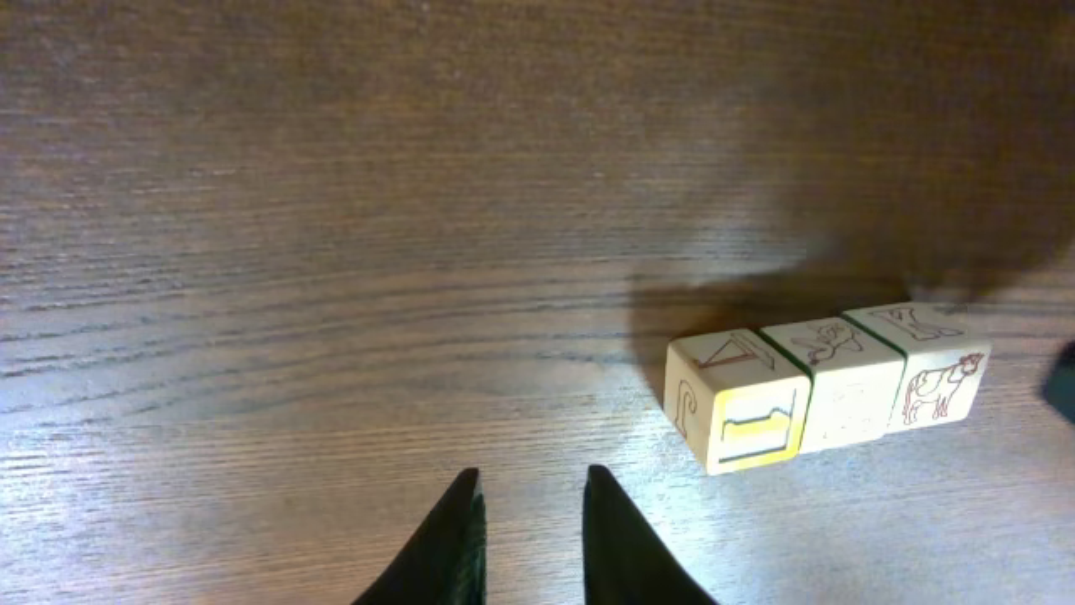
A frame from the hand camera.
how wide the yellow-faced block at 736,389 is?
1.7 inches

